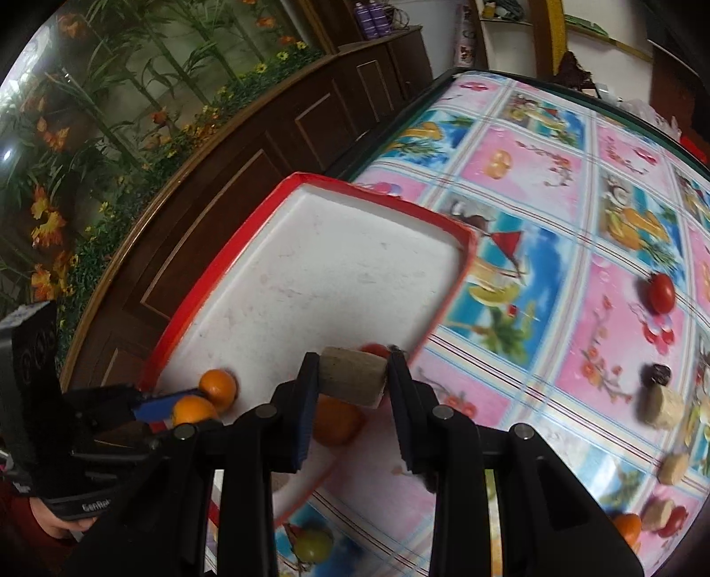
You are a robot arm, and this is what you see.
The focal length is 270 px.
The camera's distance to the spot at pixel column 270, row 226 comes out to 276mm.
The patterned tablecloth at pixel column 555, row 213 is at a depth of 192mm.
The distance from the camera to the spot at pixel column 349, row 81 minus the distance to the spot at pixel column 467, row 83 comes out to 651mm.
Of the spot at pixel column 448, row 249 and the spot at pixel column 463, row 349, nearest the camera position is the spot at pixel column 463, row 349.
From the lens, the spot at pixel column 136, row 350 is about 712mm away.
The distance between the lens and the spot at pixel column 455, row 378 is 168mm.
